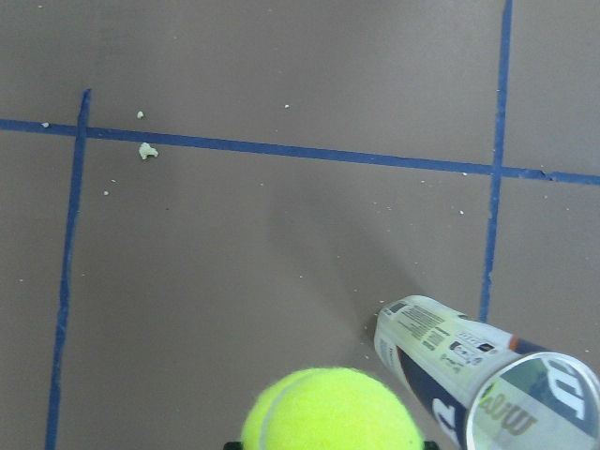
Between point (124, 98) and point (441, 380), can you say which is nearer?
point (441, 380)

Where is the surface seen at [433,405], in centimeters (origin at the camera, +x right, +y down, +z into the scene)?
(8.3, 11.0, 27.0)

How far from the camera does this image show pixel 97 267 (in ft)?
1.322

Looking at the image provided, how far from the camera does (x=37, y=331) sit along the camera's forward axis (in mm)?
399

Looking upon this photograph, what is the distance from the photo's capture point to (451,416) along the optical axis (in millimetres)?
243

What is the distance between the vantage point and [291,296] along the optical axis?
418 millimetres

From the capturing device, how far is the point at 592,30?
0.443m

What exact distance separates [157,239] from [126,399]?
15.2 centimetres

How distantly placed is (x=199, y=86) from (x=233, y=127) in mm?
49

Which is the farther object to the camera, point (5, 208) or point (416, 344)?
point (5, 208)

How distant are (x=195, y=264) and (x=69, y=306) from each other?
0.120m

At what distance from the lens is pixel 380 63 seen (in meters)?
0.425

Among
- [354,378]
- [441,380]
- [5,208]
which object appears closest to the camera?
[354,378]

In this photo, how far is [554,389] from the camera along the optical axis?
0.842 feet

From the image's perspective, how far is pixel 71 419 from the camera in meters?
0.401

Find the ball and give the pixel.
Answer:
[331,412]

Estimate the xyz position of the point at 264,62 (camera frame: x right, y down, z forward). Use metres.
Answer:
(-0.034, -0.157, 0.415)

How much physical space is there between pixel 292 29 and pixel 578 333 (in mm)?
418

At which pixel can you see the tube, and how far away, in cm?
(469,367), 24.3 cm
